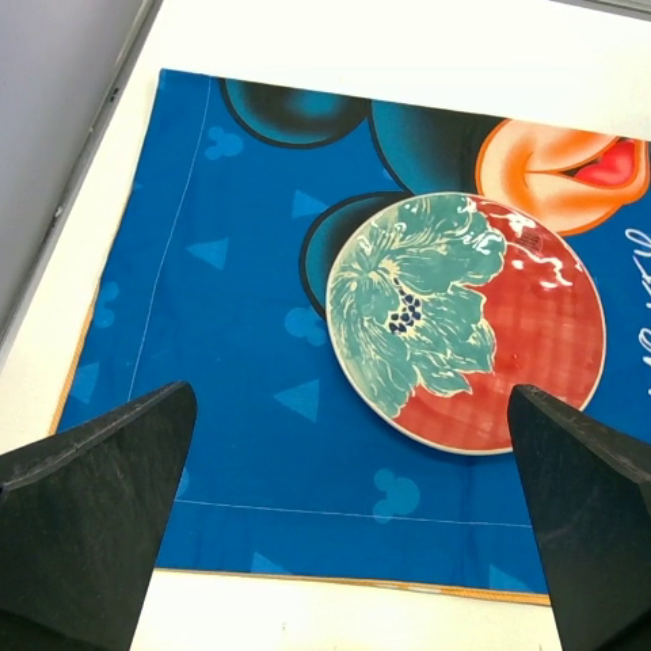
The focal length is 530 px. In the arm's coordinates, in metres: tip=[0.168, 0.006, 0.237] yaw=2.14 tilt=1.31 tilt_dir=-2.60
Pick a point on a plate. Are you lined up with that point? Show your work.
Plate: pixel (465, 322)
Going straight down, the gripper lands at: (325, 499)
Error right in the picture: about 0.103 m
Error up in the picture: about 0.135 m
Picture right, in the arm's axes = (cos(yaw), sin(yaw)) = (cos(2.14), sin(2.14)) = (-0.539, 0.842)
Picture up, in the arm's axes = (-sin(yaw), cos(yaw)) = (-0.842, -0.539)
Move = error right * picture right + error up * picture up = 0.103 * (-0.539, 0.842) + 0.135 * (-0.842, -0.539) = (-0.169, 0.014) m
Goal = tip + move = (0.168, 0.006) + (-0.169, 0.014) = (-0.001, 0.020) m
Length of the move = sqrt((-0.169)^2 + 0.014^2) = 0.170 m
Lined up (within 0.02 m)? 0.170 >= 0.02, so no
